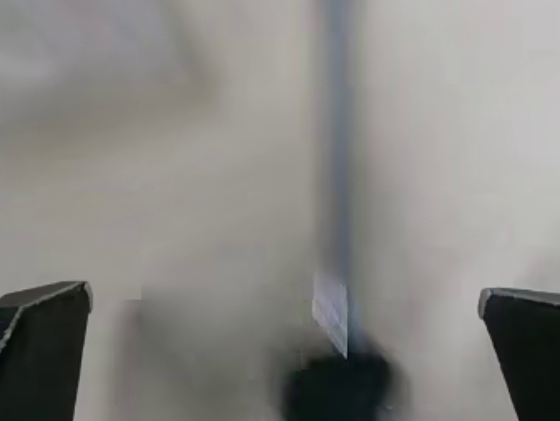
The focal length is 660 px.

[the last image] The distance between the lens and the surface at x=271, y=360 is 106mm.
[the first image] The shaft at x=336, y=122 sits 128mm from the camera.
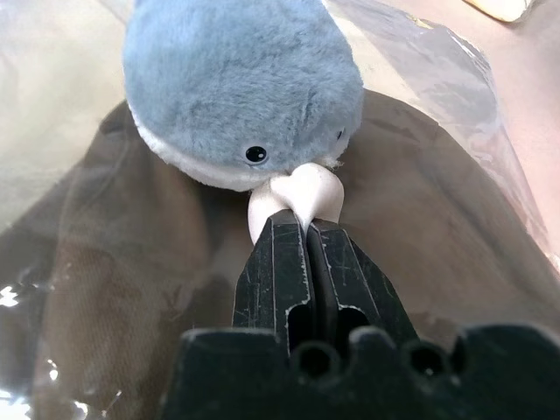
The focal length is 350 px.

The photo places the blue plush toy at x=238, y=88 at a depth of 94mm.
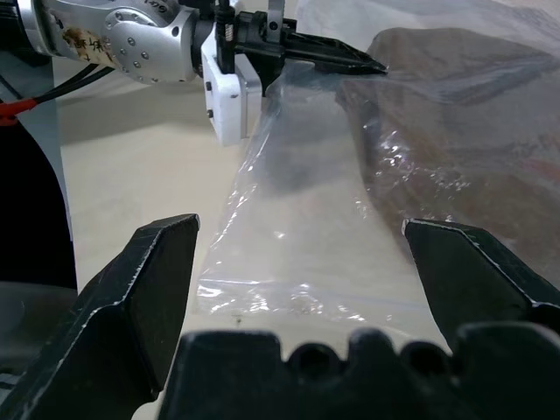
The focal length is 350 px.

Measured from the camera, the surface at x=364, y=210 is 207mm away.
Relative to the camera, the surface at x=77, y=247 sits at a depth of 225mm.
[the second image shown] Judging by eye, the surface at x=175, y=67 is 93mm from the camera.
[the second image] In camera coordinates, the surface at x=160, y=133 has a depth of 103mm.
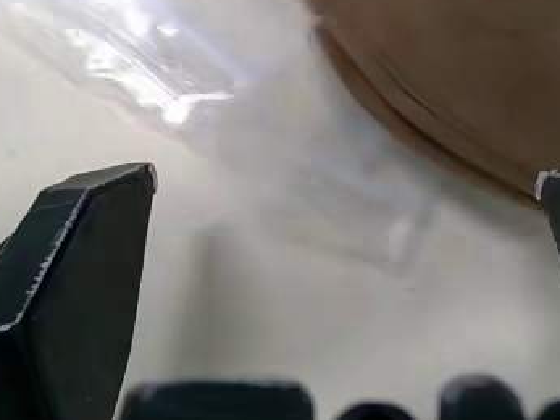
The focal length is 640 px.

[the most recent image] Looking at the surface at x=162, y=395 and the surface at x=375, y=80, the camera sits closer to the surface at x=162, y=395.
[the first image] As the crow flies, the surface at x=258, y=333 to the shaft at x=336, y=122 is 44mm.
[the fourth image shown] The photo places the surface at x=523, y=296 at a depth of 131mm.
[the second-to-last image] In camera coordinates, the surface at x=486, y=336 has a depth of 52mm.
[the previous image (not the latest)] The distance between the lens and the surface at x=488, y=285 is 66mm.
